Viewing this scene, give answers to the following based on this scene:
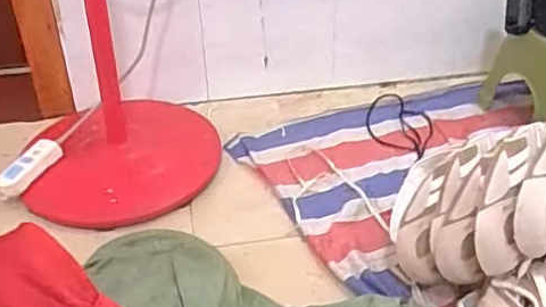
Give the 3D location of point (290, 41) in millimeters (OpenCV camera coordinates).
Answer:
(45, -283, 1596)

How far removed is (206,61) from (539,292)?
102.3 cm

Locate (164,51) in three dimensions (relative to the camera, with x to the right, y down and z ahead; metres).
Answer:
(-0.276, -0.259, 1.615)

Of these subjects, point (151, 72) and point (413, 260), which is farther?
point (151, 72)

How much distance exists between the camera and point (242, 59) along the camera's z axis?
5.312 feet

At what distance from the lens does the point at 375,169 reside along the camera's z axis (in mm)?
1347

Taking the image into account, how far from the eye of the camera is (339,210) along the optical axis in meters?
1.24

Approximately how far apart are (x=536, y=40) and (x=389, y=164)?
1.322 ft

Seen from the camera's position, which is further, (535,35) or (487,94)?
(487,94)

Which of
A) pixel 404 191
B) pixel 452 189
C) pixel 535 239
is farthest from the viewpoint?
pixel 404 191

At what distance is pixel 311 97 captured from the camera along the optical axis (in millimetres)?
1672

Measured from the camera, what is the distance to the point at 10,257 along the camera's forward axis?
0.30 metres

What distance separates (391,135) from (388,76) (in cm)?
26.7

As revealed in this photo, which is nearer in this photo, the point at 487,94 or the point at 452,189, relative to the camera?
the point at 452,189

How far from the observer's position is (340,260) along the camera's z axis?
3.660ft

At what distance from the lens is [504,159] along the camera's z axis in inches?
33.61

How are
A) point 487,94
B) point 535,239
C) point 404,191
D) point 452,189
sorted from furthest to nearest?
point 487,94
point 404,191
point 452,189
point 535,239

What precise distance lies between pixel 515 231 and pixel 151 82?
1.12 meters

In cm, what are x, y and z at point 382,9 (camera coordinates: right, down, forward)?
(27.2, -35.6, 155.7)

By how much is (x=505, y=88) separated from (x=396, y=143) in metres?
0.31

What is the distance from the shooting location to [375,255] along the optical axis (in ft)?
3.68

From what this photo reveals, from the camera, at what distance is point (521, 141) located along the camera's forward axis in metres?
0.85

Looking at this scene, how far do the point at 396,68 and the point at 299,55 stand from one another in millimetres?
261
